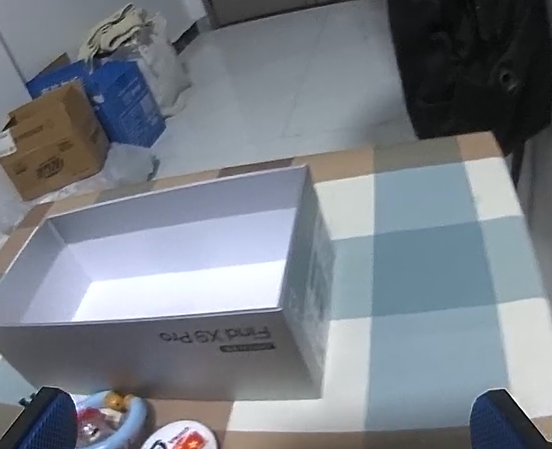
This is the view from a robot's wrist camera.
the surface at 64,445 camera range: 9.0 cm
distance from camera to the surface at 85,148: 113.4 cm
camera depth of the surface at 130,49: 142.3 cm
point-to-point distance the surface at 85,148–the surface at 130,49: 47.6 cm
